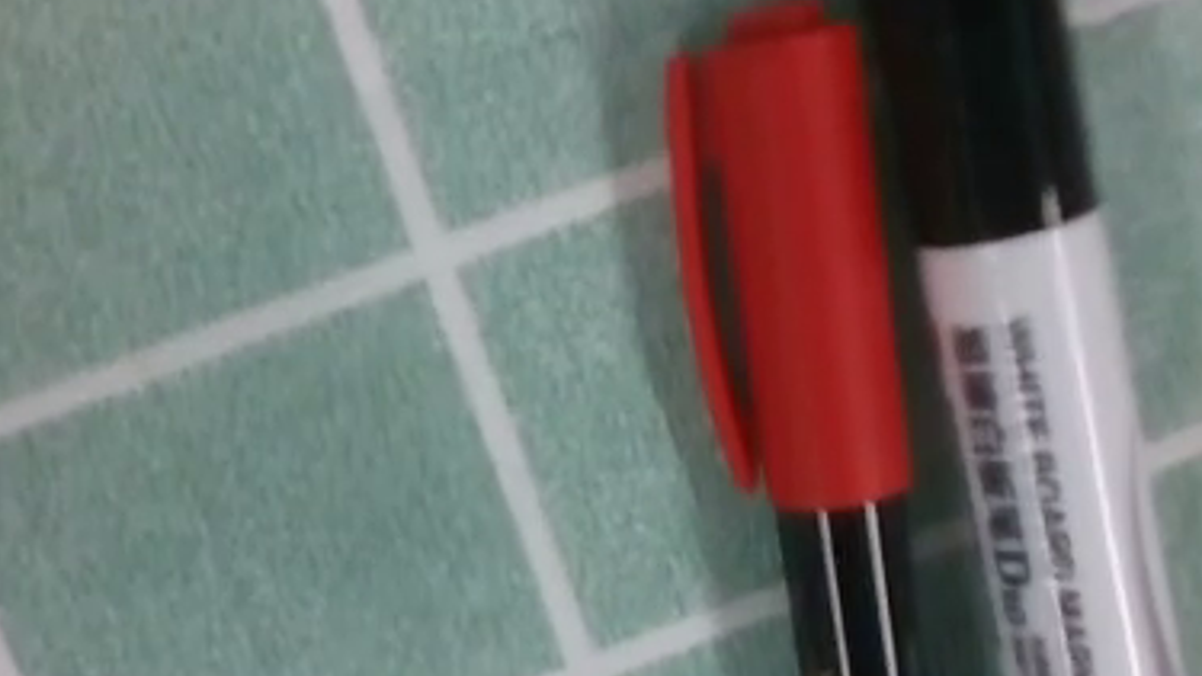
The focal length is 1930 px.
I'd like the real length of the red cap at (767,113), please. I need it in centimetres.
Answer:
Looks like 4.1 cm.
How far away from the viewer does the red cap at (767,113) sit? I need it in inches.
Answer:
6.0 in or so.
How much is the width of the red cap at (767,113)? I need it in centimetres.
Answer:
I'd put it at 1.6 cm.
